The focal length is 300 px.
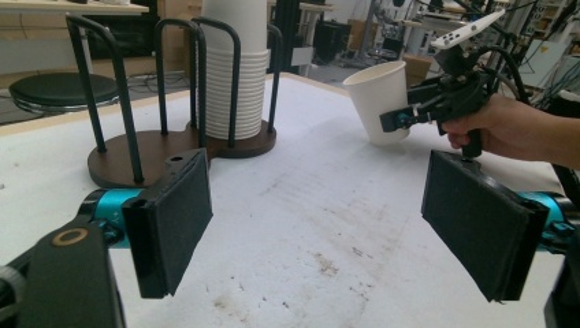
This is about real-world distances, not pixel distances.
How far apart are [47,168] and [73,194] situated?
0.052 metres

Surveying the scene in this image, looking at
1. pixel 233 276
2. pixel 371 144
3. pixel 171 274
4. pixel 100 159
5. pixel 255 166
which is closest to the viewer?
pixel 171 274

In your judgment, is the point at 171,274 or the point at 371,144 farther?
the point at 371,144

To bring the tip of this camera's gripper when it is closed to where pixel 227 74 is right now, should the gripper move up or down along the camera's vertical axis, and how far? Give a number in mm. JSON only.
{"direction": "up", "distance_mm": 97}

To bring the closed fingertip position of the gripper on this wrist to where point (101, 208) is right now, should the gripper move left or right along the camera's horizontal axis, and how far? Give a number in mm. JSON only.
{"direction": "left", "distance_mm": 59}

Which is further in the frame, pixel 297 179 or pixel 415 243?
pixel 297 179

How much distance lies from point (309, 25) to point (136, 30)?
1.529m

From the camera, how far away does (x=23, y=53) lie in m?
1.447

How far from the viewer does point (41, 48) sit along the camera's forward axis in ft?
4.955

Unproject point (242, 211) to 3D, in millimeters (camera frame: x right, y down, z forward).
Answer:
(-40, 40, 250)

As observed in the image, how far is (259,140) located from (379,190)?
0.476ft

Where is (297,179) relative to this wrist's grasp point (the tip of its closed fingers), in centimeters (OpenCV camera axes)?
(-0.2, 0.9, 19.1)

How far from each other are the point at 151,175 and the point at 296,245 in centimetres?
13.9

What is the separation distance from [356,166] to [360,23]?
4.259 m

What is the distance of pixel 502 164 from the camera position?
1.370ft

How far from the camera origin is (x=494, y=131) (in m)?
0.352

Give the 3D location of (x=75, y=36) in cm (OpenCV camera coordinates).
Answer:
(-16.1, -9.6, 22.1)

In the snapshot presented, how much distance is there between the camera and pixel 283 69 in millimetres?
1432

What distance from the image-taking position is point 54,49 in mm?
1561

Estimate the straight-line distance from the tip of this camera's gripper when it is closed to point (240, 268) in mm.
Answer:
115

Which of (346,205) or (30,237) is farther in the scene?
(346,205)

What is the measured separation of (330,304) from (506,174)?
1.128 feet

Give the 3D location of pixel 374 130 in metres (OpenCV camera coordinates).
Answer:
(0.110, -0.044, 0.390)

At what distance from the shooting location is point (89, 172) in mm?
257

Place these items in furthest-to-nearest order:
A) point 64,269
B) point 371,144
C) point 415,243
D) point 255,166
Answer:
point 371,144 → point 255,166 → point 415,243 → point 64,269

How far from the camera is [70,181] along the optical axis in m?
0.252

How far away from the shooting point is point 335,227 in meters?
0.249
